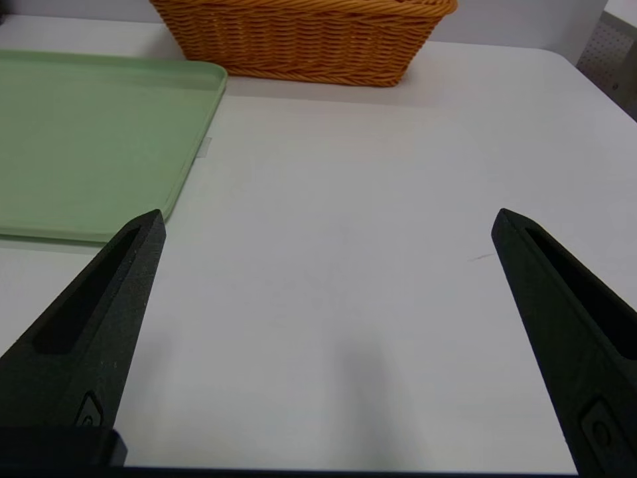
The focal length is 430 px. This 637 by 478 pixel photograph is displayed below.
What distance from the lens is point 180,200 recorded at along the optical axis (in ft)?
0.95

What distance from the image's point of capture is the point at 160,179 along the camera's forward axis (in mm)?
303

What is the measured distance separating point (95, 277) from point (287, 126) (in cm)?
31.1

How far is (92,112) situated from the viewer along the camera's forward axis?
366 millimetres

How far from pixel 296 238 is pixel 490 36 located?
18.06 inches

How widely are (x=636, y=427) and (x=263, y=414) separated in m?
0.15

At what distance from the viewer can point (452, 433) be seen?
0.19m

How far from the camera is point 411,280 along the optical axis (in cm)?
25.4

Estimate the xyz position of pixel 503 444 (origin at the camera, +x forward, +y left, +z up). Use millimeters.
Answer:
(188, -79, -88)

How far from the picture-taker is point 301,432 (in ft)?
0.60

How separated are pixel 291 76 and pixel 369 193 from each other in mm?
200

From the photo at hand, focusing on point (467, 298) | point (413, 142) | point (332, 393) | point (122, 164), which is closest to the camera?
point (332, 393)

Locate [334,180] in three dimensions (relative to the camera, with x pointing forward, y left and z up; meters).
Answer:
(0.322, -0.011, 0.043)

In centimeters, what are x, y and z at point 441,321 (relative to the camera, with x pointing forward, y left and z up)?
(23.4, -6.5, -4.4)

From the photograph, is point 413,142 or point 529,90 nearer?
point 413,142

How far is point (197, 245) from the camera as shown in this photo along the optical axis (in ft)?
0.85

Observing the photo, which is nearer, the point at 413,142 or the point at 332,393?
the point at 332,393

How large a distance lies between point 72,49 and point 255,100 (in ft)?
0.81

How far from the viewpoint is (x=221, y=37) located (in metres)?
0.41

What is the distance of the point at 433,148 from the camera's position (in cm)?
36.8

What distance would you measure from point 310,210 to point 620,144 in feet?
0.98

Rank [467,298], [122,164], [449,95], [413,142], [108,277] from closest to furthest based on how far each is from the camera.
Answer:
[108,277]
[467,298]
[122,164]
[413,142]
[449,95]

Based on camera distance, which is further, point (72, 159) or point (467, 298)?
point (72, 159)
